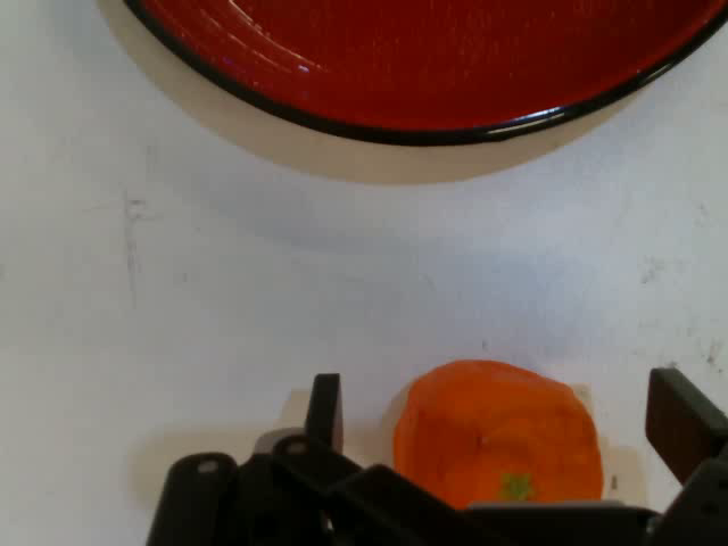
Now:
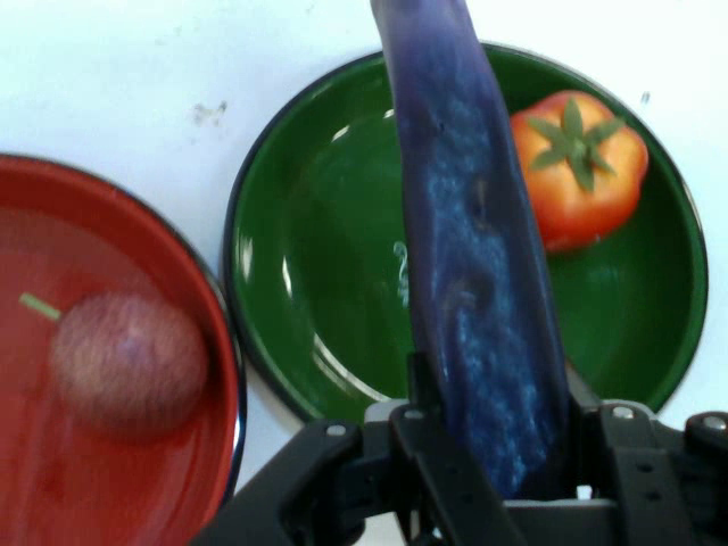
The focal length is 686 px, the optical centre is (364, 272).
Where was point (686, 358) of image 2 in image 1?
out of view
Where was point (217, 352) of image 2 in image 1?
out of view
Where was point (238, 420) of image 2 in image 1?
out of view
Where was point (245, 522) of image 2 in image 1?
on the gripper
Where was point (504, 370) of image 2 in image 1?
out of view
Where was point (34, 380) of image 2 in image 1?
out of view
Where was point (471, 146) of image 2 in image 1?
out of view
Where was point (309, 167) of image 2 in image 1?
out of view
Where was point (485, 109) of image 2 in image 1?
out of view
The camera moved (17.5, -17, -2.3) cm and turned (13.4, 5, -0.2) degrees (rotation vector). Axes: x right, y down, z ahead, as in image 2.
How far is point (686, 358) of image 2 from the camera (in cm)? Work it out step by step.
Same point in image 1: out of view, so can't triangulate
Estimated depth ≈ 30.6 cm
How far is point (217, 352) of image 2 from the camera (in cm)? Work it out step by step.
Same point in image 1: out of view, so can't triangulate
Estimated depth ≈ 29.8 cm
